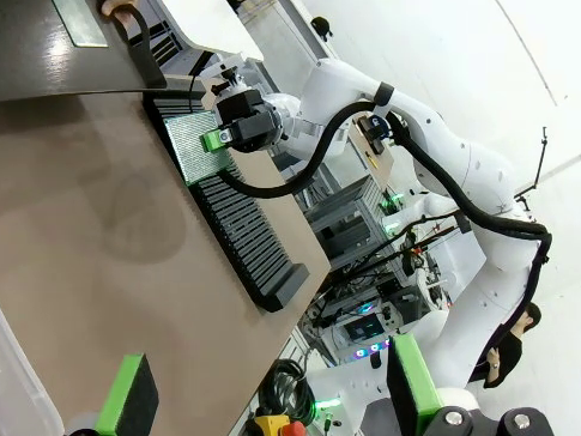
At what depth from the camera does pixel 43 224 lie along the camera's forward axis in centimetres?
45.5

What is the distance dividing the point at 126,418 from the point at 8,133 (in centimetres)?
49.5

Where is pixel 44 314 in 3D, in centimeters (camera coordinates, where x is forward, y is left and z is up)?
(40.5, 26.2, -10.3)

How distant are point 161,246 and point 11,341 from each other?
1.189ft

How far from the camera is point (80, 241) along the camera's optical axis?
1.623ft

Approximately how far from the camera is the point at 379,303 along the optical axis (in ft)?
9.22

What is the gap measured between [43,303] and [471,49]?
423.1 centimetres

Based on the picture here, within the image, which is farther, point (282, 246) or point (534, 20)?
point (534, 20)

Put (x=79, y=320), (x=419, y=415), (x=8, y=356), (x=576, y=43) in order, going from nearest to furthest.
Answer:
1. (x=419, y=415)
2. (x=8, y=356)
3. (x=79, y=320)
4. (x=576, y=43)

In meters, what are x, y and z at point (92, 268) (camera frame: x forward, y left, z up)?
(0.494, 0.243, -0.062)

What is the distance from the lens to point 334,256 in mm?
2783

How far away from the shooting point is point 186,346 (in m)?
0.57

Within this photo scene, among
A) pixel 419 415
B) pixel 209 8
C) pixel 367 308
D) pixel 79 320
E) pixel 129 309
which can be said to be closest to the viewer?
pixel 419 415

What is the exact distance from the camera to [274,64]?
4.13 metres

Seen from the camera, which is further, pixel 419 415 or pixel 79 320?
pixel 79 320

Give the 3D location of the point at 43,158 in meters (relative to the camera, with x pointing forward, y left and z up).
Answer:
(0.494, 0.317, 0.079)

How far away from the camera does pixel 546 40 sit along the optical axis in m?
3.45

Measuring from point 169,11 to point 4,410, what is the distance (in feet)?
3.47

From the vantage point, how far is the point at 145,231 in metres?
0.61

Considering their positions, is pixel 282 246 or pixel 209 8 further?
pixel 209 8

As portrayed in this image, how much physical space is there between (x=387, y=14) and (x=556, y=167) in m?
2.25

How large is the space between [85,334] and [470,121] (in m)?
4.17

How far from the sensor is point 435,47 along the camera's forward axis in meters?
3.81
